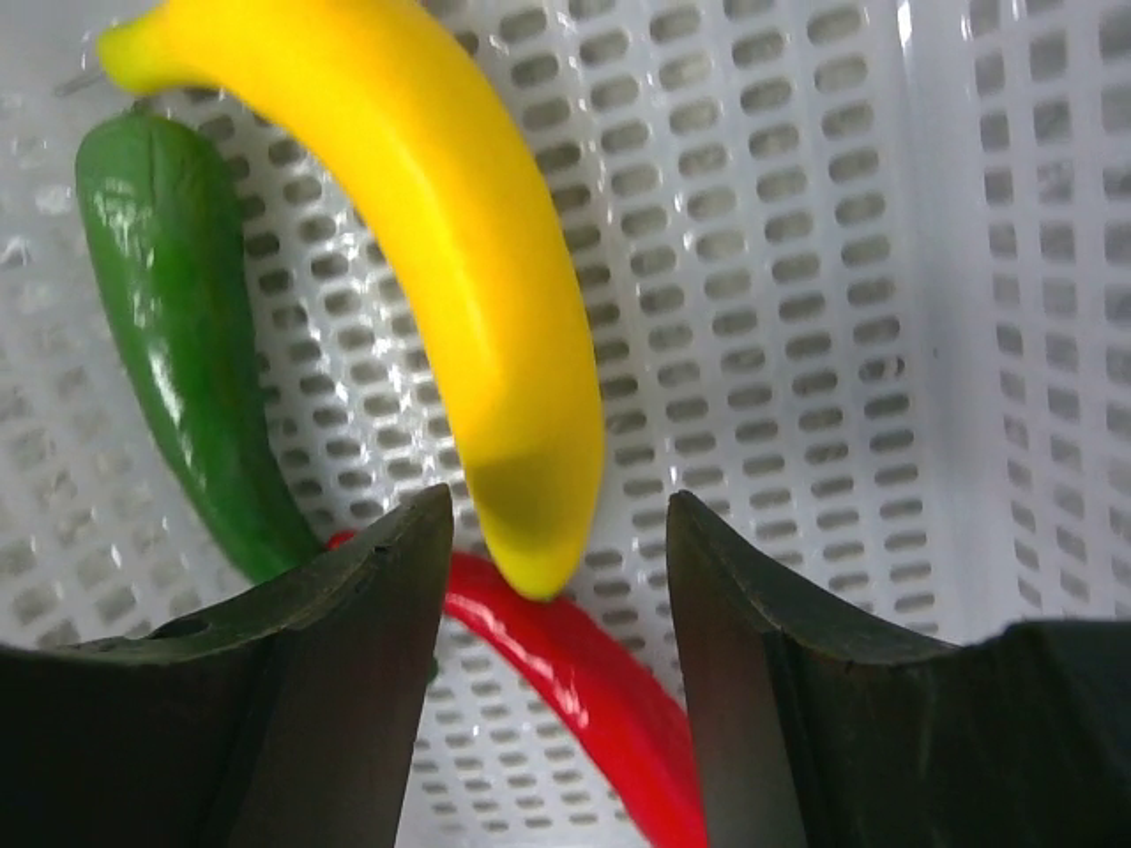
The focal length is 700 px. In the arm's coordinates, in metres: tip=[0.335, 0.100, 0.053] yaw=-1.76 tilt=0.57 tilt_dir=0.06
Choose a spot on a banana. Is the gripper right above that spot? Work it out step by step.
Banana: pixel (478, 265)
Where the gripper would land: (558, 498)
Error right in the image ≈ -0.014 m
Error up in the image ≈ 0.051 m
Image right, in the arm's axes = (cos(yaw), sin(yaw)) = (cos(-1.76), sin(-1.76)) = (-0.188, -0.982)
Image up, in the arm's axes = (-sin(yaw), cos(yaw)) = (0.982, -0.188)
Move = error right * image right + error up * image up = -0.014 * (-0.188, -0.982) + 0.051 * (0.982, -0.188) = (0.053, 0.004) m
Goal = tip + move = (0.335, 0.100) + (0.053, 0.004) = (0.388, 0.104) m
Length of the move = sqrt(0.053^2 + 0.004^2) = 0.053 m
Lined up (within 0.02 m)? 0.053 >= 0.02, so no
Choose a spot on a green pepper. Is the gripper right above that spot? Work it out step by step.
Green pepper: pixel (186, 336)
Where the gripper would land: (558, 498)
Error right in the image ≈ -0.086 m
Error up in the image ≈ 0.033 m
Image right, in the arm's axes = (cos(yaw), sin(yaw)) = (cos(-1.76), sin(-1.76)) = (-0.188, -0.982)
Image up, in the arm's axes = (-sin(yaw), cos(yaw)) = (0.982, -0.188)
Move = error right * image right + error up * image up = -0.086 * (-0.188, -0.982) + 0.033 * (0.982, -0.188) = (0.049, 0.078) m
Goal = tip + move = (0.335, 0.100) + (0.049, 0.078) = (0.384, 0.178) m
Length of the move = sqrt(0.049^2 + 0.078^2) = 0.092 m
Lined up (within 0.02 m)? 0.092 >= 0.02, so no
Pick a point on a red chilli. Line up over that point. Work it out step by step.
Red chilli: pixel (592, 698)
Where the gripper would land: (558, 498)
Error right in the image ≈ 0.007 m
Error up in the image ≈ -0.060 m
Image right, in the arm's axes = (cos(yaw), sin(yaw)) = (cos(-1.76), sin(-1.76)) = (-0.188, -0.982)
Image up, in the arm's axes = (-sin(yaw), cos(yaw)) = (0.982, -0.188)
Move = error right * image right + error up * image up = 0.007 * (-0.188, -0.982) + (-0.060) * (0.982, -0.188) = (-0.060, 0.004) m
Goal = tip + move = (0.335, 0.100) + (-0.060, 0.004) = (0.275, 0.104) m
Length of the move = sqrt((-0.060)^2 + 0.004^2) = 0.060 m
Lined up to begin with (within 0.02 m)? 0.060 >= 0.02, so no
